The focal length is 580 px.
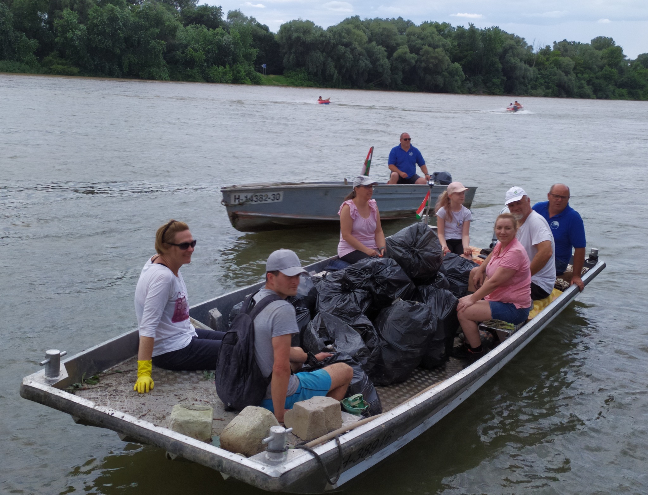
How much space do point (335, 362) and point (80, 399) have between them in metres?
1.68

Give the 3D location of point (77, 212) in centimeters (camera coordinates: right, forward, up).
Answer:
(-483, 1135, 69)

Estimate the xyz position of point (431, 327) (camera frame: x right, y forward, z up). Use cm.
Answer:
(89, 478, -66)

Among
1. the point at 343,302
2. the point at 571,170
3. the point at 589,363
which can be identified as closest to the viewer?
the point at 343,302

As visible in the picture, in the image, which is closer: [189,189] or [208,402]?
[208,402]

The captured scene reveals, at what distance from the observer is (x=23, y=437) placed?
4445 millimetres

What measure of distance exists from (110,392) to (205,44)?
70.9 m

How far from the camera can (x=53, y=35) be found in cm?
5884

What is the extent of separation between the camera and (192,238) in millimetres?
3818

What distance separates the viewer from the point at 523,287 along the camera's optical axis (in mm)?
5152

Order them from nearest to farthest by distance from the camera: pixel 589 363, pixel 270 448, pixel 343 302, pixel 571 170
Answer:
pixel 270 448, pixel 343 302, pixel 589 363, pixel 571 170

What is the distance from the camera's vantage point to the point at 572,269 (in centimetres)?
672

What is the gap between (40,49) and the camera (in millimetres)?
58750

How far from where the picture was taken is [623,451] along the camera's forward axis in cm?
474

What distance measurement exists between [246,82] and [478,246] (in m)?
63.6

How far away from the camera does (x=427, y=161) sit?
68.4 feet

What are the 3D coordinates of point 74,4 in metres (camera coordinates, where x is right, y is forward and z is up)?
(-26.38, 61.06, 25.63)

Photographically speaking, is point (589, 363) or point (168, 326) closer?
point (168, 326)

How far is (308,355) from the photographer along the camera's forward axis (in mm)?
4113

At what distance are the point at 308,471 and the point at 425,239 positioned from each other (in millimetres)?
2853

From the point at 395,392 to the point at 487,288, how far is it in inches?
47.5

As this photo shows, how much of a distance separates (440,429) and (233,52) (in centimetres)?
7145

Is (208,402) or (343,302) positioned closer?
(208,402)
